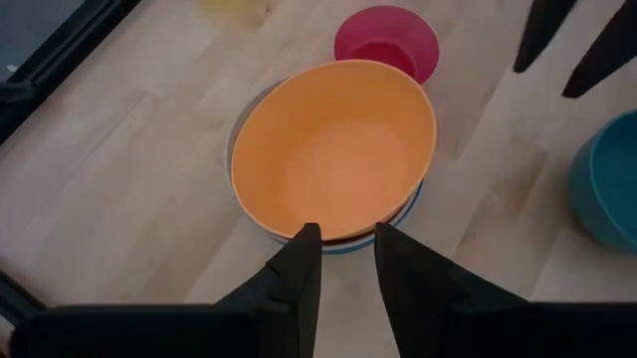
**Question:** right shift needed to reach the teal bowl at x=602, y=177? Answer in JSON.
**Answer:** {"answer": true}

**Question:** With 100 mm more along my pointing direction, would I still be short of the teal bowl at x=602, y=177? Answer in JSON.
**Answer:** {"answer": true}

